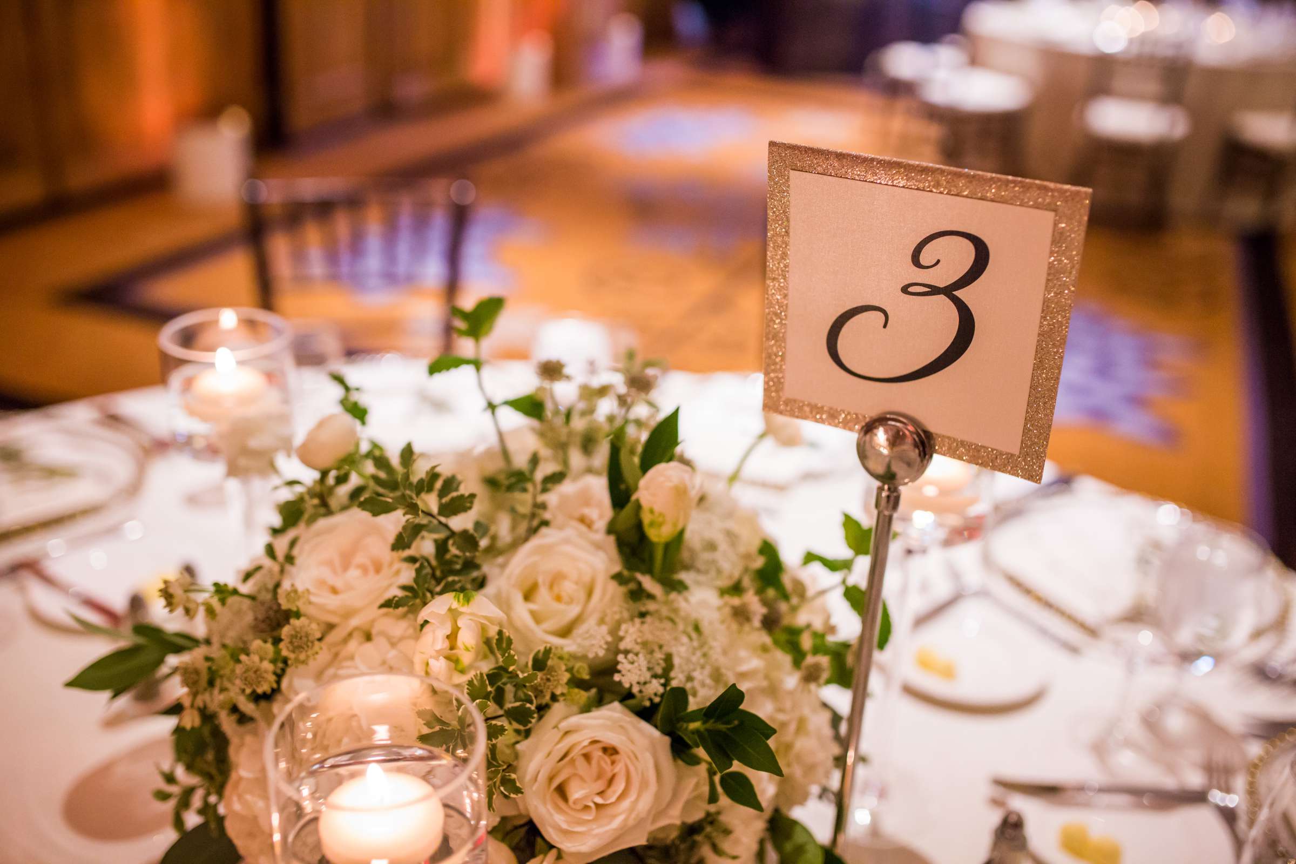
Input: How wide is the floating candle at (x=224, y=389), for grasping purposes? Answer in a sentence.
Output: To grasp the floating candle at (x=224, y=389), the gripper must open about 5.5 centimeters.
Input: camera to the silver sign holder at (x=891, y=470) distance pls
Answer in a sentence.
Output: By my estimate, the silver sign holder at (x=891, y=470) is 78.5 centimeters from the camera.
Input: Find the real distance, not the image one, between the silver sign holder at (x=891, y=470) and the floating candle at (x=224, y=389). Answer in a sentence.
Output: The distance from the silver sign holder at (x=891, y=470) to the floating candle at (x=224, y=389) is 46.6 centimeters.
